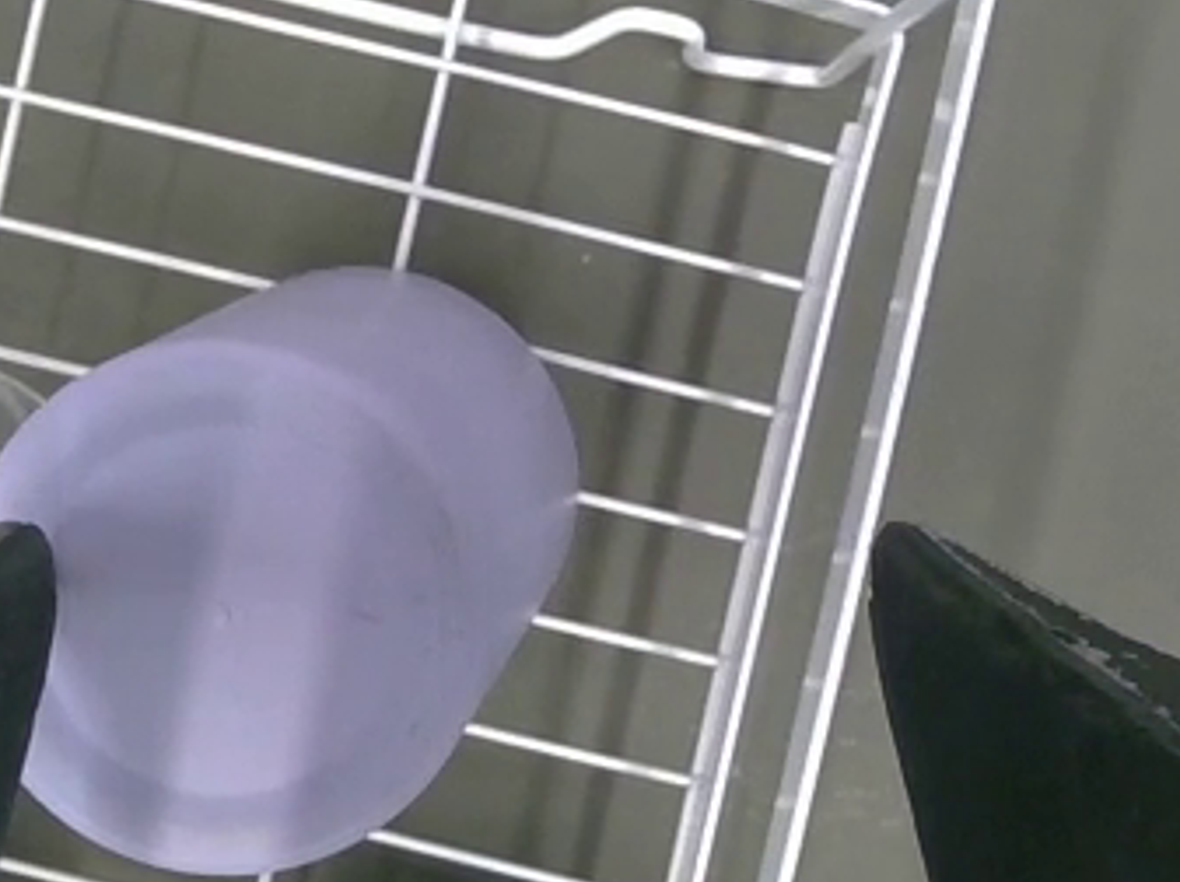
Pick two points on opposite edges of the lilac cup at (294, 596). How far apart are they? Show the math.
Real size ≈ 6.0 cm
Endpoints: (172, 332), (395, 812)
Size in pixels = √((395 − 172)² + (812 − 332)²) = 529 px
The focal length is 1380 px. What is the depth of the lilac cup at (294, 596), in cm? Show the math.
Depth = focal length × real size / size in pixels = 1380 × 6.0 / 529 = 15.7 cm
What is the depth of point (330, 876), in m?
0.33
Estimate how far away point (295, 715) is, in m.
0.15
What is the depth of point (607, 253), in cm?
32.2
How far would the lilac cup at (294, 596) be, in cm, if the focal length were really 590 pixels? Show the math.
Depth = focal length × real size / size in pixels = 590 × 6.0 / 529 = 6.7 cm
